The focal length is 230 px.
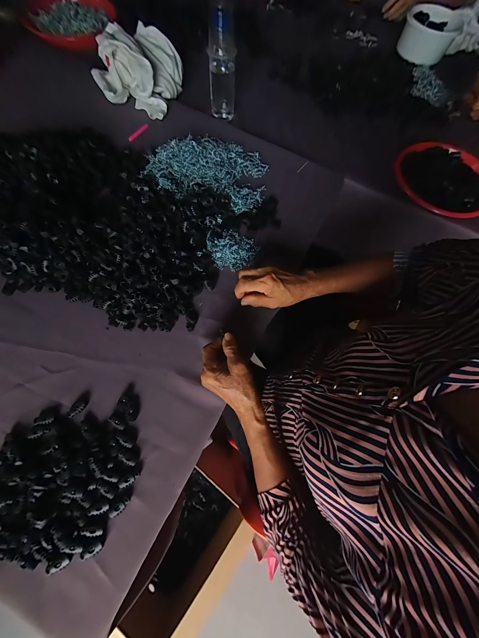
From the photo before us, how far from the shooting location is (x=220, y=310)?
0.42 m

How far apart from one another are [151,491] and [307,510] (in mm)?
212

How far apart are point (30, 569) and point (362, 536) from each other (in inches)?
15.74

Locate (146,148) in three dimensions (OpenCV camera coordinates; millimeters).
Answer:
(-210, -385, 524)

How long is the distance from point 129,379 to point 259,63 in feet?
3.08

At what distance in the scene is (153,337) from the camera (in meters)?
0.40

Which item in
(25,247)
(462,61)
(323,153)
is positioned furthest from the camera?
(462,61)

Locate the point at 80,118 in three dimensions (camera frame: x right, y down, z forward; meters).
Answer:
(-0.391, -0.494, 0.569)

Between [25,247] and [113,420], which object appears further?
[25,247]

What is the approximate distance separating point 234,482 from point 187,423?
1.329ft

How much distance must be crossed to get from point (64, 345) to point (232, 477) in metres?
0.55

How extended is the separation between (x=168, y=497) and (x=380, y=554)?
0.27 m

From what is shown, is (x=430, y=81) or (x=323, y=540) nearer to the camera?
(x=323, y=540)

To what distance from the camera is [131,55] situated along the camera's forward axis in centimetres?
50.3

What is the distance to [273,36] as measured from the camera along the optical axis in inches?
28.51

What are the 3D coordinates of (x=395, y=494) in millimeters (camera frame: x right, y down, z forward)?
(108, 122, 161)

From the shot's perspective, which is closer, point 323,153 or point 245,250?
point 245,250

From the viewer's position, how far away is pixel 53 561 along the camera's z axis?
11.46 inches

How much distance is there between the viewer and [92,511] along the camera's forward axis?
31.0 centimetres

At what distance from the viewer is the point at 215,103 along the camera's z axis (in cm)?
61.6

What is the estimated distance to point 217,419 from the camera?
36.2 centimetres

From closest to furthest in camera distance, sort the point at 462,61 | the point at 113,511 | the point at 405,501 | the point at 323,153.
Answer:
the point at 405,501 → the point at 113,511 → the point at 323,153 → the point at 462,61

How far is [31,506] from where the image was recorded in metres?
0.30
